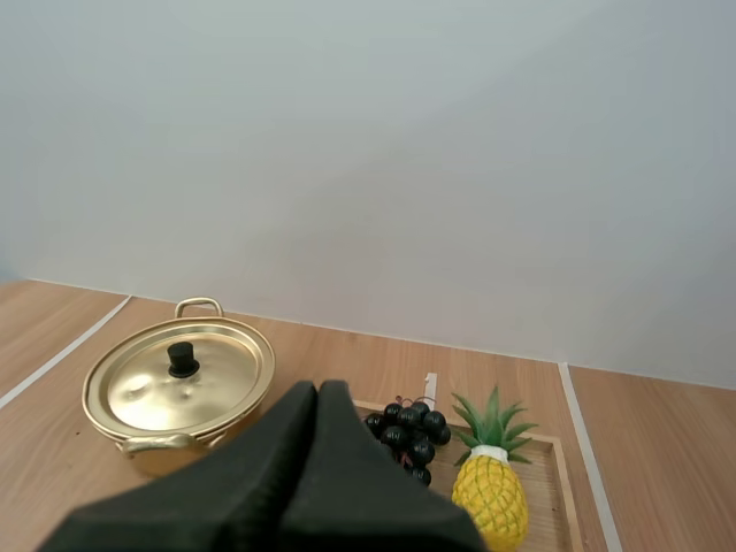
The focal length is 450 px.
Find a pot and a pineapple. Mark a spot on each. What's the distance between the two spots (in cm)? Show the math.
Pot: at (178, 385), depth ≈ 40.4 cm
Pineapple: at (491, 489), depth ≈ 33.8 cm
Difference in the image plane ≈ 27.4 cm
Depth difference = 40.4 - 33.8 = 6.6 cm
Total distance = sqrt(difference in the image plane^2 + depth difference^2) = sqrt(27.4^2 + 6.6^2) = 28.2 cm
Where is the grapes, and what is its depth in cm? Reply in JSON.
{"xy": [411, 429], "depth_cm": 39.7}
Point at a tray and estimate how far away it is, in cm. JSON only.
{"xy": [566, 484], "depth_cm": 39.3}
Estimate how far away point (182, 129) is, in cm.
51.3
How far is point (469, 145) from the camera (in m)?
0.463
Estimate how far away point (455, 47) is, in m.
0.418
